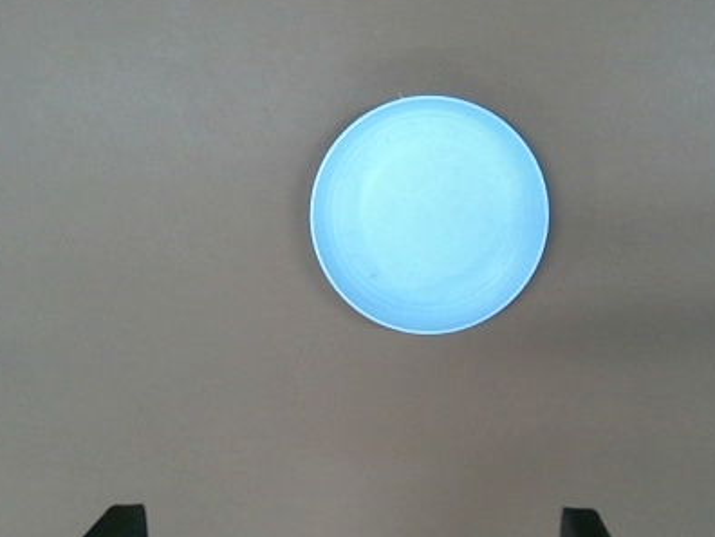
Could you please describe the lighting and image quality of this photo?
Soft lighting, slightly grainy, bright plate centre
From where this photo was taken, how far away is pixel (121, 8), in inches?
I'd say 23.5 inches.
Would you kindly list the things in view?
There is a round light-blue plate on a plain grey-brown surface, with two dark gripper tips at the bottom edge.
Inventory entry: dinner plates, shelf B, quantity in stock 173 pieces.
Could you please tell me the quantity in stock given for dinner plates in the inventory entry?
173 pieces
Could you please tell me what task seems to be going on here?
The gripper may be about to pick up or place something, but no clear action is under way yet.
